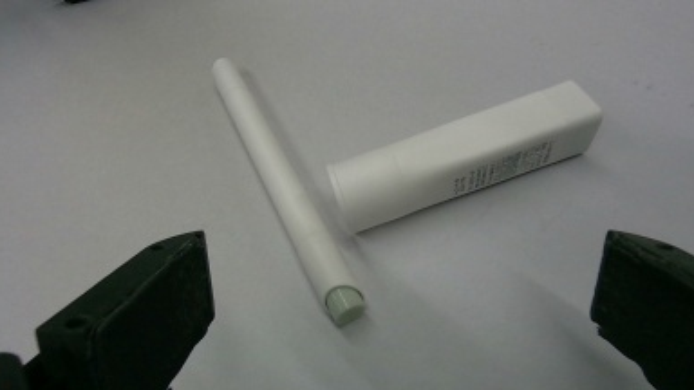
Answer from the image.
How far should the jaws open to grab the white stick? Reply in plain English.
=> I'd say 1.1 cm.
